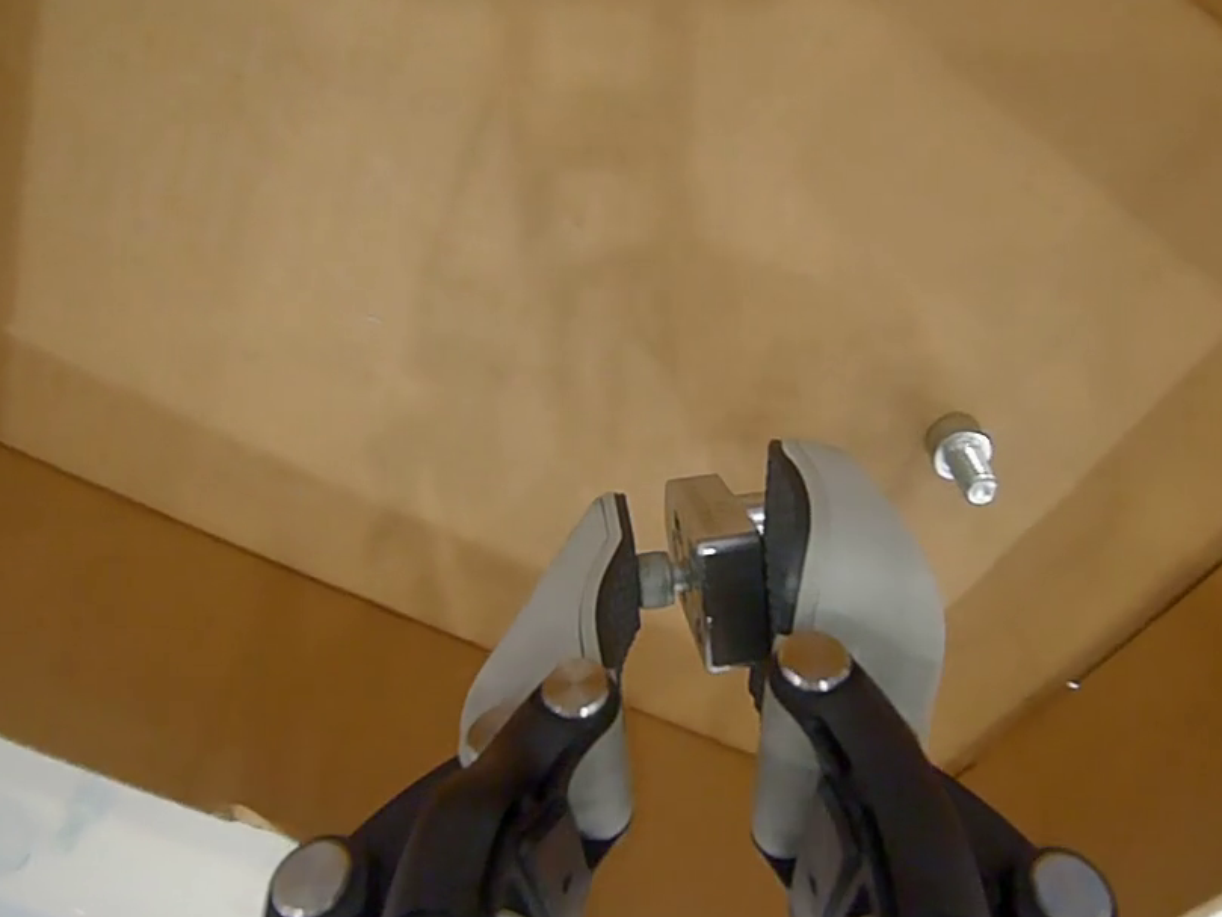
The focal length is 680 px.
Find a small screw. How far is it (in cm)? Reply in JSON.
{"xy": [958, 446], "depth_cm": 15.1}
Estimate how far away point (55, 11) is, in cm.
11.7
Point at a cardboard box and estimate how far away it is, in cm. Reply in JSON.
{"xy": [233, 180], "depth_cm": 13.1}
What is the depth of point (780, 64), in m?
0.123
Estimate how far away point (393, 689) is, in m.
0.168
